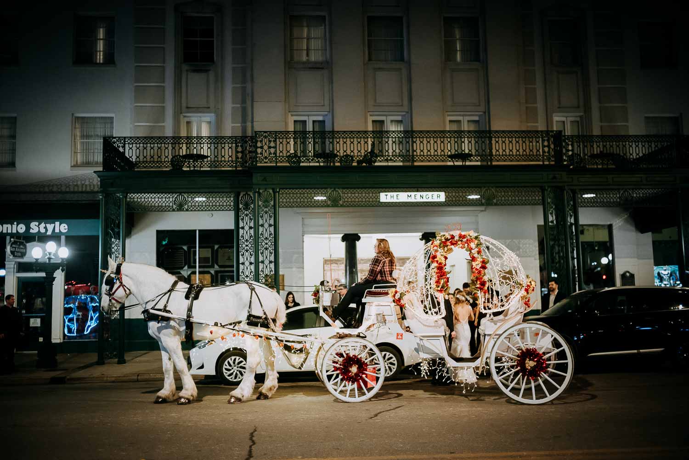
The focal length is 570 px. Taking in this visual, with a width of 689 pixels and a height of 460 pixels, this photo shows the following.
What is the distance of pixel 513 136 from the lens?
16719 mm

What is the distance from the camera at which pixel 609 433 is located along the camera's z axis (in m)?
6.40

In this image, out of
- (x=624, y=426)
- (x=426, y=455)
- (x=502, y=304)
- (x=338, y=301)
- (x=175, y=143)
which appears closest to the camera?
(x=426, y=455)

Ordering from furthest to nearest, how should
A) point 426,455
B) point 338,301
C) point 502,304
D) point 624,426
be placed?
point 338,301 → point 502,304 → point 624,426 → point 426,455

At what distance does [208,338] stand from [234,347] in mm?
1836

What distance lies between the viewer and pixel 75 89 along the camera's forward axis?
18.1 m

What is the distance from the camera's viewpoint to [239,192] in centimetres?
1634

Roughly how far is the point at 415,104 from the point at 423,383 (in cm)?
1050

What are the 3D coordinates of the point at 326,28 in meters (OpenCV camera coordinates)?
(-0.60, -6.70, 18.81)

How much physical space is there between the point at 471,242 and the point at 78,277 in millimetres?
13511

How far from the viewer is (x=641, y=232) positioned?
19031mm

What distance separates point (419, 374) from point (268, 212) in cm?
627

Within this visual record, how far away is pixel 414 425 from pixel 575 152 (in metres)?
14.1

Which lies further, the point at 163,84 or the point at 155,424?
the point at 163,84

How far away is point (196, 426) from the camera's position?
7152 millimetres

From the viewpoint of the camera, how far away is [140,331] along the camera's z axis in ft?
57.2

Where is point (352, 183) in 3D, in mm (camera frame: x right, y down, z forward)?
(212, -1294, 15852)

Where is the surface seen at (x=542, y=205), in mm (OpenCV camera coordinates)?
(5766, -701, 16453)

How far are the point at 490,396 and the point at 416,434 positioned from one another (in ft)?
9.01

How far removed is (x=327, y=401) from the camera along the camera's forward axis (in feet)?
28.9

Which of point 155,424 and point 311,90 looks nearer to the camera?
point 155,424

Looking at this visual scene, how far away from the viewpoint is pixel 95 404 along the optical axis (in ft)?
29.7

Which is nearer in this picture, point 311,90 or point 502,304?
point 502,304
